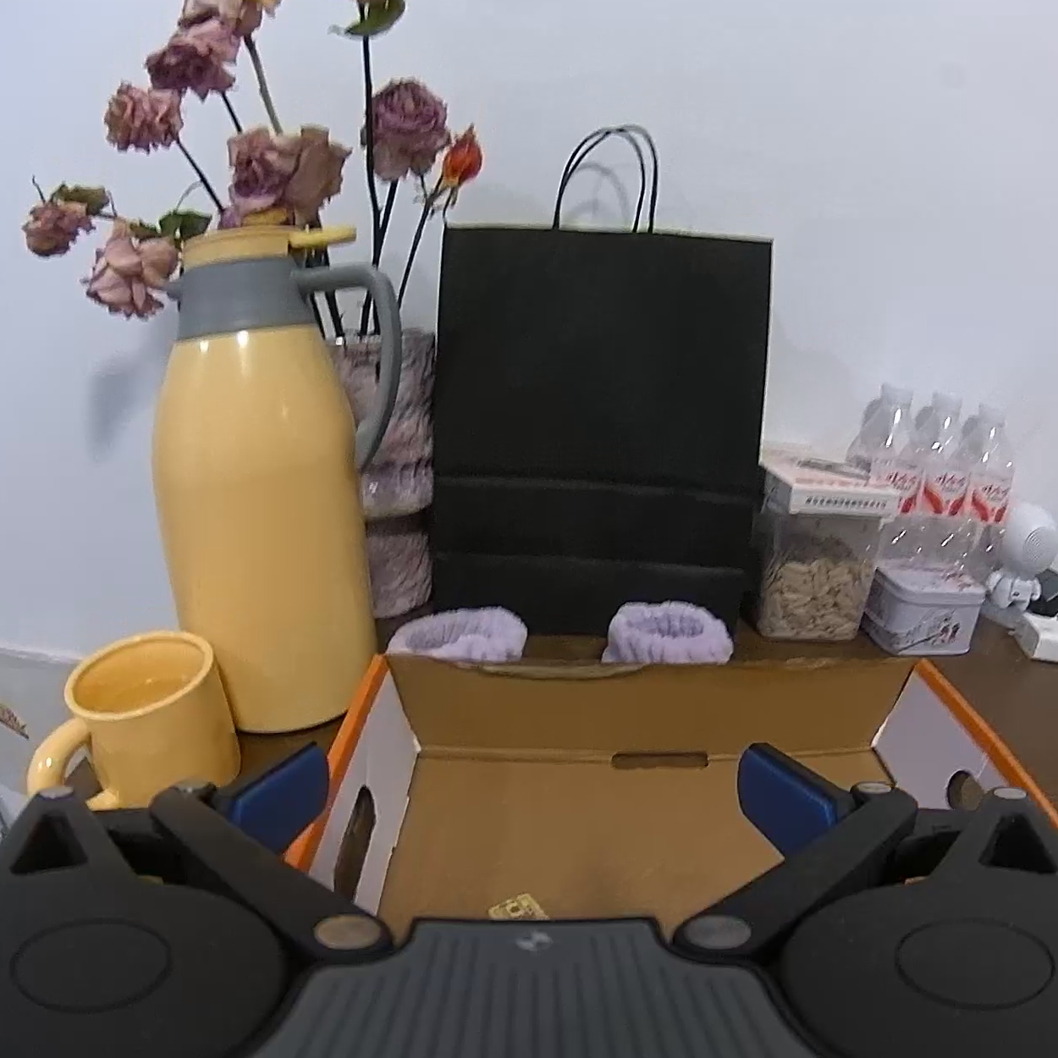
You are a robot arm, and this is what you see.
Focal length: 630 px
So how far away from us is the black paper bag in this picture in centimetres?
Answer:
44.6
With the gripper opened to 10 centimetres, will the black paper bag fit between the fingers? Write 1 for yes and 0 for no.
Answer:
0
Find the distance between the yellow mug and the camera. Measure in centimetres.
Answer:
27.4
